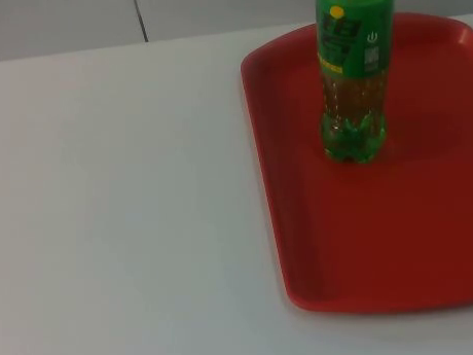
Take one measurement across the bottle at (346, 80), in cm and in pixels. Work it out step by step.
Actual size ≈ 5.2 cm
Opposite edges: (322, 80), (386, 80)
Size in pixels = 386 − 322 = 64 px
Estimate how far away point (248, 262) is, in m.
0.508
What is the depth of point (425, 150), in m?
0.582
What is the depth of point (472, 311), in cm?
47.1
